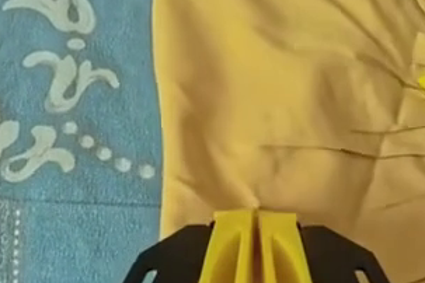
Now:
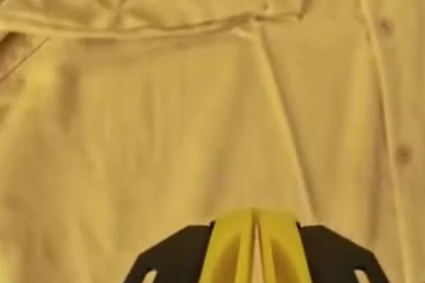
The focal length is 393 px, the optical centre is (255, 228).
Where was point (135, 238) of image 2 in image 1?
out of view
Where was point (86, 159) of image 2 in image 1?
out of view
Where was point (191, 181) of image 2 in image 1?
out of view
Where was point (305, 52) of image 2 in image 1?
out of view
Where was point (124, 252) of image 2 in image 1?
out of view
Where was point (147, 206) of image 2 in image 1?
out of view
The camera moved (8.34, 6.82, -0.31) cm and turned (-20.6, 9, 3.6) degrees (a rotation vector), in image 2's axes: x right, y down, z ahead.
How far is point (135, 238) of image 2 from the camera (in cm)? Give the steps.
Match in image 1: out of view, so can't triangulate
Depth by eye ≈ 20.0 cm
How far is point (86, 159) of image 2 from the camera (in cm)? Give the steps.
Match in image 1: out of view, so can't triangulate
Depth by eye ≈ 18.8 cm
